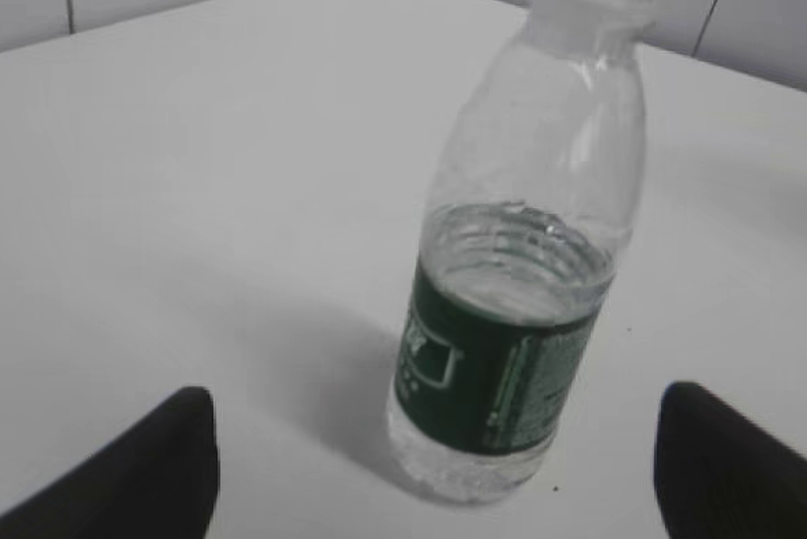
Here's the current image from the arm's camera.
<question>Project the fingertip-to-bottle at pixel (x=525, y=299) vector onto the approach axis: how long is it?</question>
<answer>54 mm</answer>
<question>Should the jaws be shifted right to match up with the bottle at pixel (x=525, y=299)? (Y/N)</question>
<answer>Y</answer>
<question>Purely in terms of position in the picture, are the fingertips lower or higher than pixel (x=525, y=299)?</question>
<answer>lower</answer>
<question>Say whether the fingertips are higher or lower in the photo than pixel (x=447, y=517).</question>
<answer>higher</answer>
